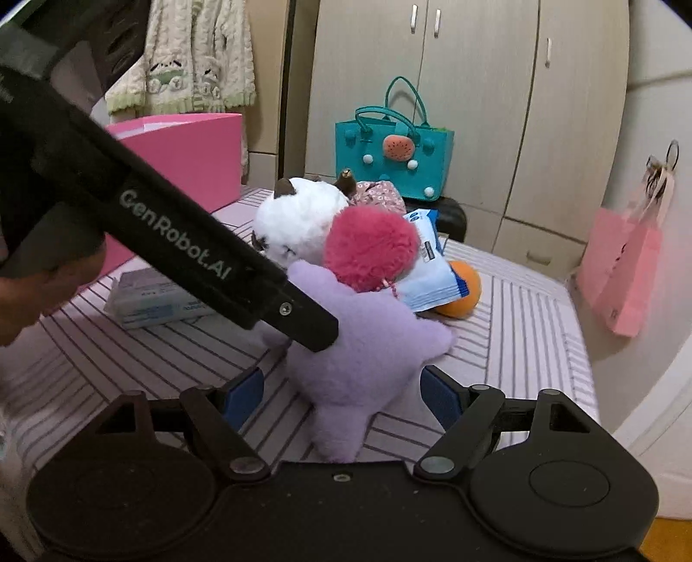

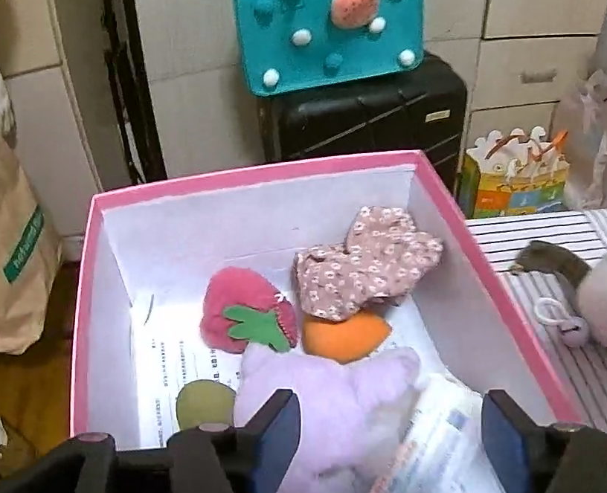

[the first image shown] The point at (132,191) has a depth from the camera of 5.9 cm.
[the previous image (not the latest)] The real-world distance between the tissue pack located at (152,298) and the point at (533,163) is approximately 106.0 cm.
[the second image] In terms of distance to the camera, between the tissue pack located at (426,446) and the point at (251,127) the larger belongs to the point at (251,127).
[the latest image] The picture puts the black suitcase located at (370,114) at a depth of 89.2 cm.
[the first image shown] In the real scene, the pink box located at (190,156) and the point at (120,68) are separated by 18.9 cm, point to point.
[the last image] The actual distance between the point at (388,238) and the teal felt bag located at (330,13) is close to 58.0 cm.
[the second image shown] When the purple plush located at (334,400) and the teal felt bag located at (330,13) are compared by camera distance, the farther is the teal felt bag.
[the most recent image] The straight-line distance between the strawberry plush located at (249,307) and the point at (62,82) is 93.2 cm.
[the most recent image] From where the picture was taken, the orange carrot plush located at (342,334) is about 32.4 cm away.
